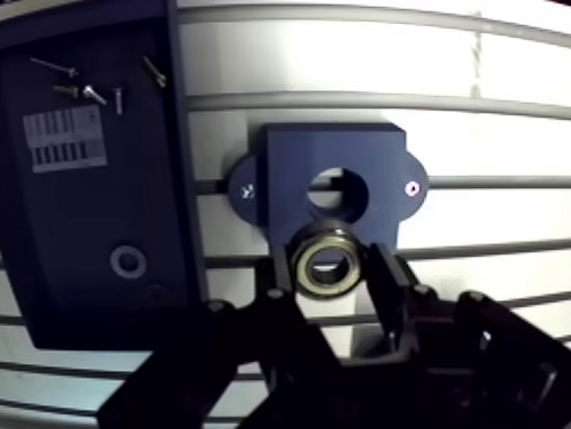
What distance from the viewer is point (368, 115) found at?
244mm

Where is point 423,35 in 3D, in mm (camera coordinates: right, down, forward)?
(80, -102, 227)

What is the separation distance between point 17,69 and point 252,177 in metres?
0.153

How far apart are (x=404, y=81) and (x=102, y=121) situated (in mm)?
173

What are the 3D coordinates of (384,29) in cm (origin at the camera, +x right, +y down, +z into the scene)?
(5.7, -10.3, 22.5)

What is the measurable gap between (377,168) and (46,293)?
0.746 feet

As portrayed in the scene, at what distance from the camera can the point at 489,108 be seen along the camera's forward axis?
0.251 m

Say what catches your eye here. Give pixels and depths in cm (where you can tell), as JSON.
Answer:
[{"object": "washer", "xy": [128, 261], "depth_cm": 26.0}, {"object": "dark blue housing", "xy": [331, 183]}, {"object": "bearing", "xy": [328, 262]}]

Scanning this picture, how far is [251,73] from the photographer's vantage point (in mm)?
230

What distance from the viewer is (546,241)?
292mm

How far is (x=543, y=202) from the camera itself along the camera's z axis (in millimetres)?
275

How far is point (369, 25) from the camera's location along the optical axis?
0.734 feet

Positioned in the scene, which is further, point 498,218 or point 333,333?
point 333,333

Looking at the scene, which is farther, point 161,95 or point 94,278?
point 94,278

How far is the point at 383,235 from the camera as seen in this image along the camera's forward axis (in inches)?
9.67

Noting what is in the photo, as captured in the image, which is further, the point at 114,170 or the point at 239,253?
the point at 239,253

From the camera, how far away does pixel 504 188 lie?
0.271 metres

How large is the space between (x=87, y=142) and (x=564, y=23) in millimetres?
311
